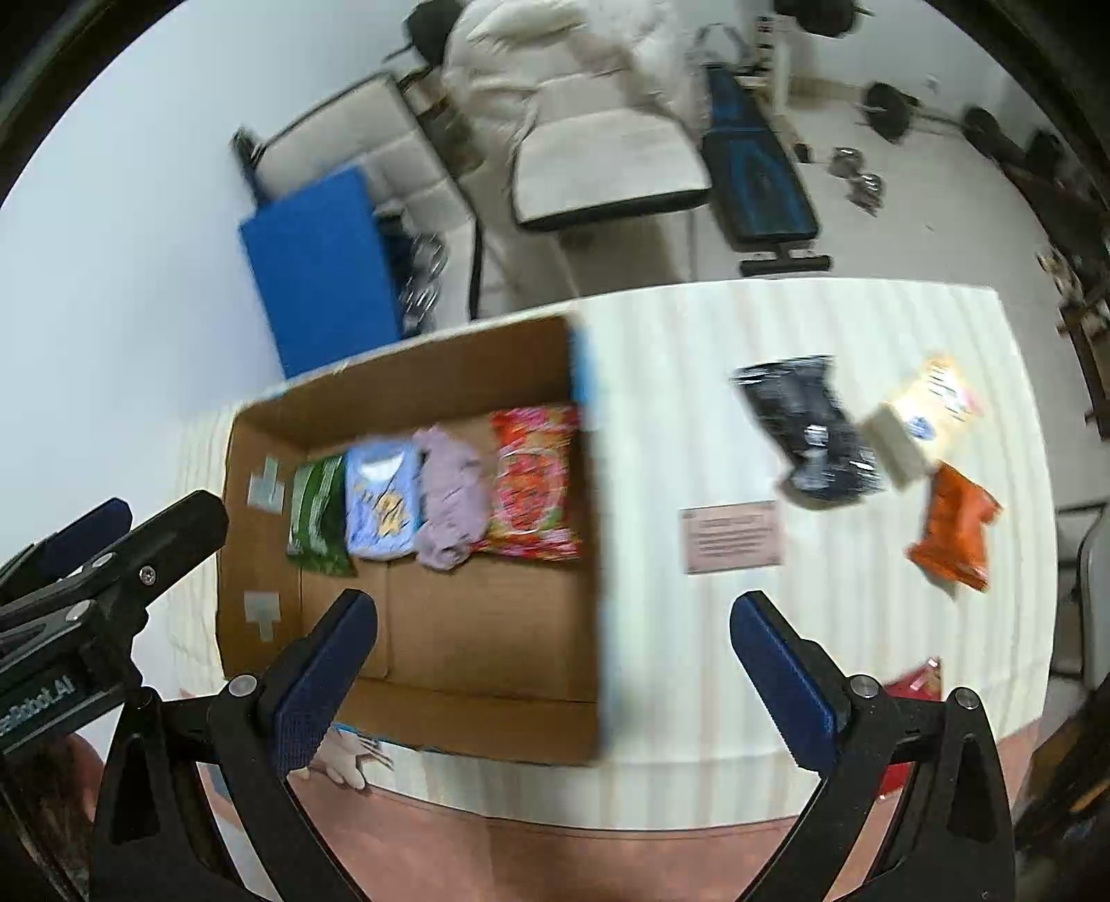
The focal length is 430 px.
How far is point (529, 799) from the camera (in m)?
0.264
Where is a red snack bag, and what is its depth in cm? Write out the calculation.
Pixel: (533, 436)
Edge pixels: (526, 408), (526, 557)
Apparent size = 557 − 408 = 149 px
True size ≈ 10.5 cm
Distance from the camera = focal length × true size ÷ apparent size = 430 × 10.5 ÷ 149 = 30.3 cm
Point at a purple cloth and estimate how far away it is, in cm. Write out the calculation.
Pixel: (456, 505)
Edge pixels: (451, 437), (452, 567)
Apparent size = √((452 − 451)² + (567 − 437)²) = 130 px
True size ≈ 9.5 cm
Distance from the camera = focal length × true size ÷ apparent size = 430 × 9.5 ÷ 130 = 31.4 cm
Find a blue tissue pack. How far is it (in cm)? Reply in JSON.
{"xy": [383, 467], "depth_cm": 31.9}
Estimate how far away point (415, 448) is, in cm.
31.8
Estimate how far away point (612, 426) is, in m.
0.315
